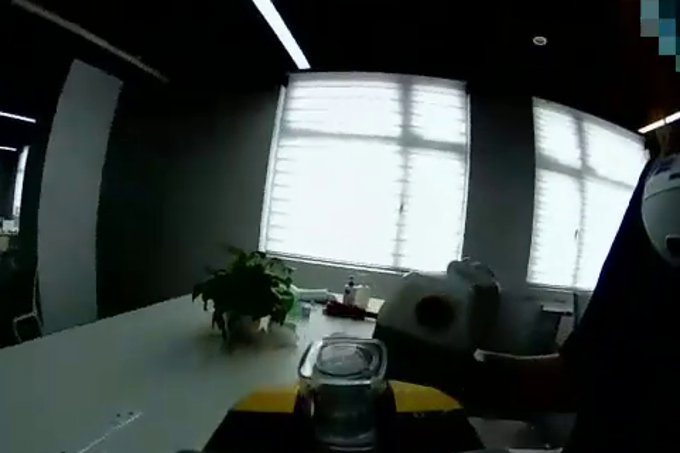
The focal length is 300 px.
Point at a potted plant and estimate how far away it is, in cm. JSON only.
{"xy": [248, 291], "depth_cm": 104.4}
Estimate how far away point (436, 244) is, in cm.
241.7
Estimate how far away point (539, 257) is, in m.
2.203
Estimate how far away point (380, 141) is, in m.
2.467
